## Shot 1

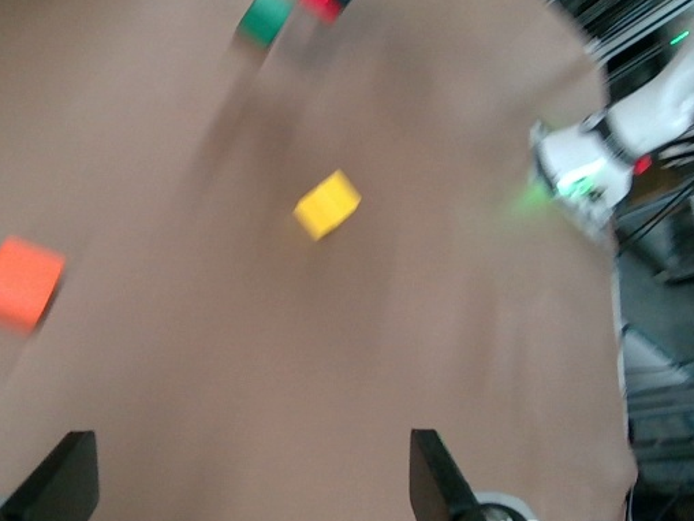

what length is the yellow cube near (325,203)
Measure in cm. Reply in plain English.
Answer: close to 8 cm
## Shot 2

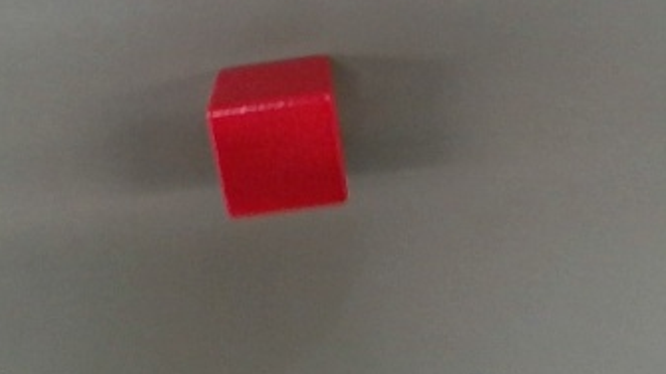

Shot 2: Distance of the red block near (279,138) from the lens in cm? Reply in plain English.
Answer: Roughly 30 cm.
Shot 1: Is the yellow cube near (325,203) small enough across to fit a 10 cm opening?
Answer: yes
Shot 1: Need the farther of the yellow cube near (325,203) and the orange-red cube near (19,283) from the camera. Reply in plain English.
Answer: The yellow cube, I'd say.
